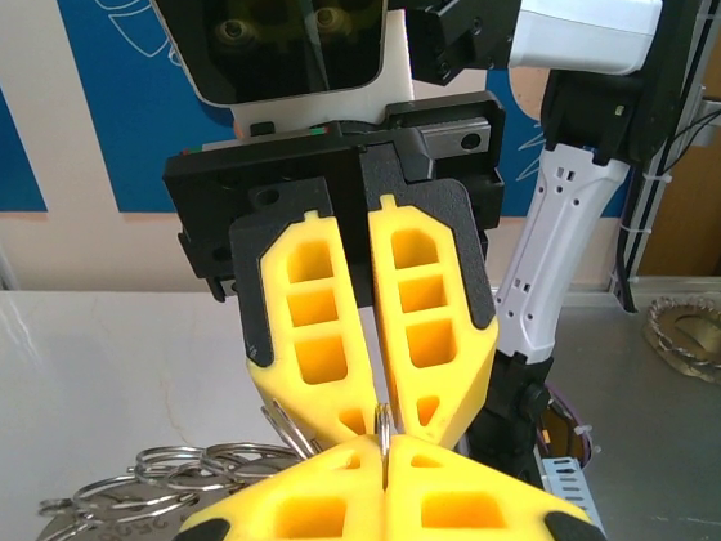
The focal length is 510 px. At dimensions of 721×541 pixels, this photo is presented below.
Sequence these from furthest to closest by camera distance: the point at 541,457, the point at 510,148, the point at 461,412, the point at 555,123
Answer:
1. the point at 510,148
2. the point at 541,457
3. the point at 555,123
4. the point at 461,412

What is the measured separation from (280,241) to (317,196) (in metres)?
0.017

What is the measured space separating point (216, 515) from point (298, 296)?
57 millimetres

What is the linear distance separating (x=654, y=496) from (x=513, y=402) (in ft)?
0.645

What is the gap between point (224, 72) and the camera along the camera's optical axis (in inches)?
4.54

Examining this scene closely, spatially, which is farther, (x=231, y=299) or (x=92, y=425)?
(x=231, y=299)

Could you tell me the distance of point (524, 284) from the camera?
0.446 metres

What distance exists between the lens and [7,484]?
53.6 cm

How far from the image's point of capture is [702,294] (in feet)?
2.583

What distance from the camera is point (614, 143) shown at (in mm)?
380

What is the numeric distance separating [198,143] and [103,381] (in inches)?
13.54

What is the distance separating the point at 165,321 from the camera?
29.91 inches

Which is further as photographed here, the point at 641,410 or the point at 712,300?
the point at 712,300

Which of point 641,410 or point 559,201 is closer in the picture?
point 559,201

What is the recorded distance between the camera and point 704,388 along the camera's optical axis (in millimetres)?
626

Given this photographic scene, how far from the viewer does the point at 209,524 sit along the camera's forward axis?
64mm

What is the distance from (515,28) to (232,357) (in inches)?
21.85

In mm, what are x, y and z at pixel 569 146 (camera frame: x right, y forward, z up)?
(169, 401, 100)

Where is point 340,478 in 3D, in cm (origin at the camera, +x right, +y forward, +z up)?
(-0.3, 7.4, -3.1)

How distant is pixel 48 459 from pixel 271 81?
1.970 feet

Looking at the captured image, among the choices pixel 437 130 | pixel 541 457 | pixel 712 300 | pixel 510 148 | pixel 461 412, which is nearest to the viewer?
pixel 461 412

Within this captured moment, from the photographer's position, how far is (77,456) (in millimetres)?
563

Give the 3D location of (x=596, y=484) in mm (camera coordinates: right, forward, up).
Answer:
(248, 517, -225)
